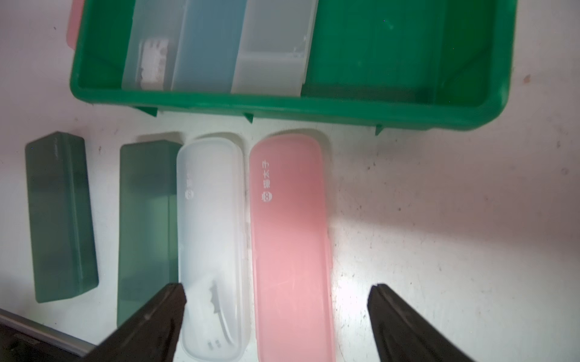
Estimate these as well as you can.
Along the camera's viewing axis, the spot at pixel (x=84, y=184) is 11 in out.
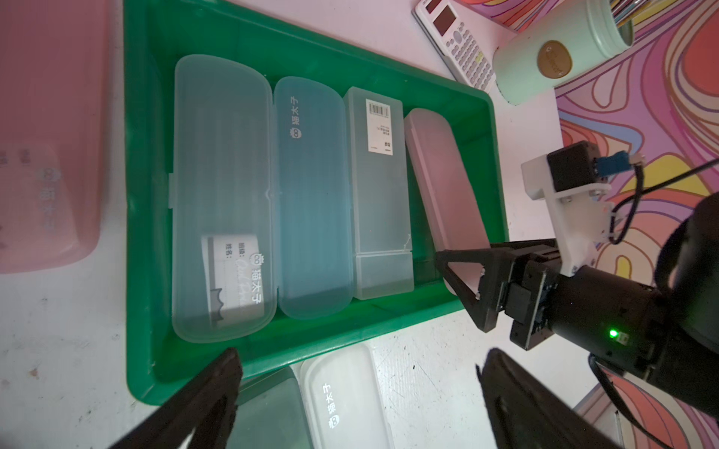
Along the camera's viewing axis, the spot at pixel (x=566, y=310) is 8 in out.
